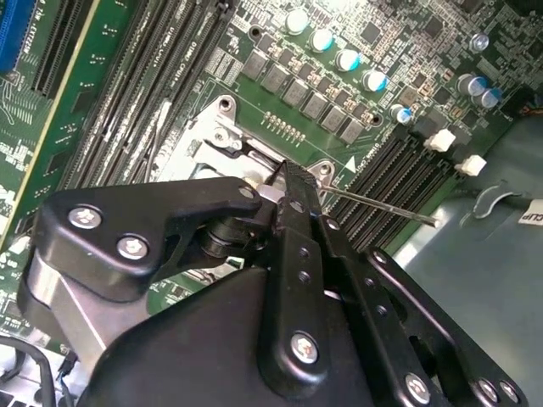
Which is nearer to us in this shot, the spot at column 189, row 242 or the spot at column 148, row 251? spot at column 148, row 251
How far away does the spot at column 388, row 14 sit from the point where this was shot? I need it in centimeters. Leave out the unit. 14
I want the one farther from the camera, the spot at column 174, row 209 or the spot at column 494, row 340. spot at column 494, row 340
Straight-line distance, the spot at column 328, row 207 to the spot at column 494, row 340? I need it in centimeters. Leave out the unit. 9
the depth at the spot at column 328, row 207? I need it in centimeters. Leave out the unit. 18
